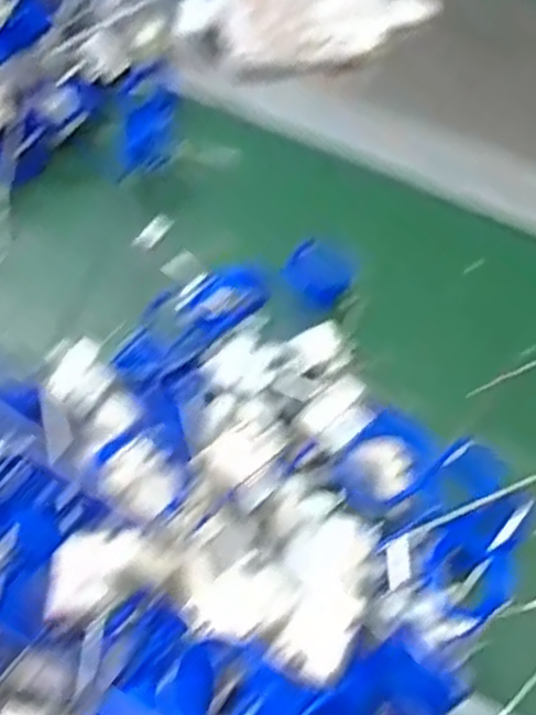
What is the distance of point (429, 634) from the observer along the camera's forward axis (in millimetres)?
400

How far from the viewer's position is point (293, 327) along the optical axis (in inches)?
22.94

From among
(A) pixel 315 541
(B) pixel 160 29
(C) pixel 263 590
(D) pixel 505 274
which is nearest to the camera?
(C) pixel 263 590

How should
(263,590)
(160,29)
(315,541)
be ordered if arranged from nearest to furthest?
(263,590) → (315,541) → (160,29)

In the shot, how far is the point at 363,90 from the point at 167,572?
574 millimetres

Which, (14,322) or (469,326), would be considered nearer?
(469,326)

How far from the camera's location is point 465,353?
643 mm

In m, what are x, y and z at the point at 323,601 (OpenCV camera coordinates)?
(0.024, 0.105, 0.352)

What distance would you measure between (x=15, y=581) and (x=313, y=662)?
0.142 metres

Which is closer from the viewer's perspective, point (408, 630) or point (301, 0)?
point (408, 630)

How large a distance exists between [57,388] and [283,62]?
1.282 ft

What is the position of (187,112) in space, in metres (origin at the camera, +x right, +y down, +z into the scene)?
(-0.064, -0.194, 0.681)

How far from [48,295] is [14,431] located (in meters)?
0.378

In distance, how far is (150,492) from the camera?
1.212 feet

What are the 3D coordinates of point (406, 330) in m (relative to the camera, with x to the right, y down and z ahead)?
(0.108, -0.020, 0.651)

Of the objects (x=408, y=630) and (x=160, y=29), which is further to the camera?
(x=160, y=29)

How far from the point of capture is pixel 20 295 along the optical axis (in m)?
0.770

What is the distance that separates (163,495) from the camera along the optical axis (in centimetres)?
36.7

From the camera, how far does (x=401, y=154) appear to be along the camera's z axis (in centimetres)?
81.3

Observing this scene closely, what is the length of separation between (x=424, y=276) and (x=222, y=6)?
300mm

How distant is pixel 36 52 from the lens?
69.2 cm

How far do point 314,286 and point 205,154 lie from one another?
6.28 inches

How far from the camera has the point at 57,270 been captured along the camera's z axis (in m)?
0.791
